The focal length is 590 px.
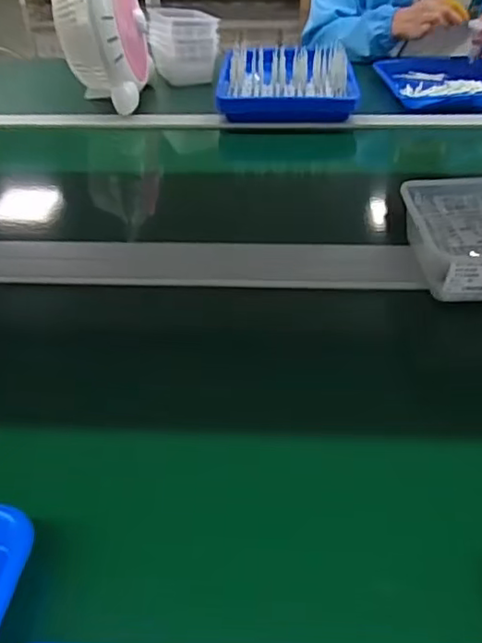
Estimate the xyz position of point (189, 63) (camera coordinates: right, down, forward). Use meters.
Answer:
(-0.103, -0.517, 1.202)

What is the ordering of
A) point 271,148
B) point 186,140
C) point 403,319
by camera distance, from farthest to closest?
point 186,140 > point 271,148 > point 403,319

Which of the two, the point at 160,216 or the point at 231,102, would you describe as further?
the point at 160,216

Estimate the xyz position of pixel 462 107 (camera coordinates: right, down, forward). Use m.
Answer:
(0.409, -0.394, 1.098)

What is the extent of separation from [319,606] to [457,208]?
50.4 cm

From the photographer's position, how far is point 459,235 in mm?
605

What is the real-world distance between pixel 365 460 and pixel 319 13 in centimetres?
107.4

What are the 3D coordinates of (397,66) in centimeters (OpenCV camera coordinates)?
(33.6, -54.5, 128.2)

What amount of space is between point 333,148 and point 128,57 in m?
0.405

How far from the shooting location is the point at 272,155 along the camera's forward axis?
114.1 cm

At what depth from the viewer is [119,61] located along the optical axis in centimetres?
103.0

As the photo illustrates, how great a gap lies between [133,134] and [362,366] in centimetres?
64.5

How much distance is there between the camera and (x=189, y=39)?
1.176m

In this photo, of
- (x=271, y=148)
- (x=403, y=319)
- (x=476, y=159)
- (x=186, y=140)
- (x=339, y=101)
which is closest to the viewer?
(x=403, y=319)

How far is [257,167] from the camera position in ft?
3.769

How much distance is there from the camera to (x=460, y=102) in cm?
109.4

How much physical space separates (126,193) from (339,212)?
431 millimetres

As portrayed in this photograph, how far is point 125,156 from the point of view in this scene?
3.756 feet

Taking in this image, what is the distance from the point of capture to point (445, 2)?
45.26 inches

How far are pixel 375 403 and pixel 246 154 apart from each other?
0.588 meters

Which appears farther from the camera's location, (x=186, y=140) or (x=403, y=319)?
(x=186, y=140)

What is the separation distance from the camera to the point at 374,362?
76.6 centimetres

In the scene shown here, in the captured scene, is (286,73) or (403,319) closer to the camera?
(403,319)
